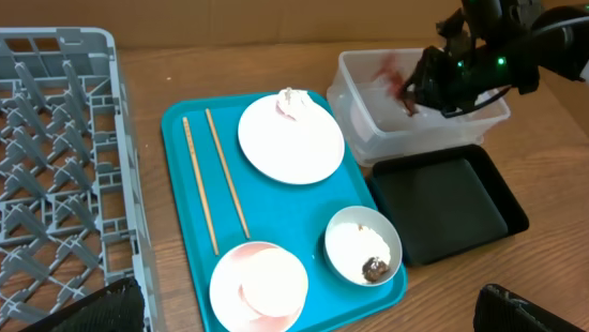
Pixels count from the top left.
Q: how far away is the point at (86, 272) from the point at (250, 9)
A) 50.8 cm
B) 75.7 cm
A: A)
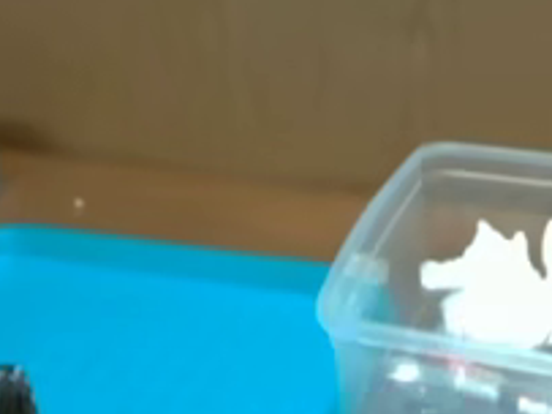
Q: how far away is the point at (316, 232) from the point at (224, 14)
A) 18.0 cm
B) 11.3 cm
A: A)
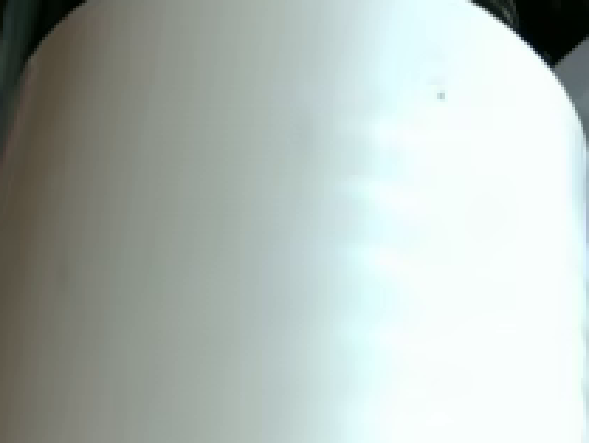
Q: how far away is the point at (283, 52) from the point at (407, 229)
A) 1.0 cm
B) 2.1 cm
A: B)
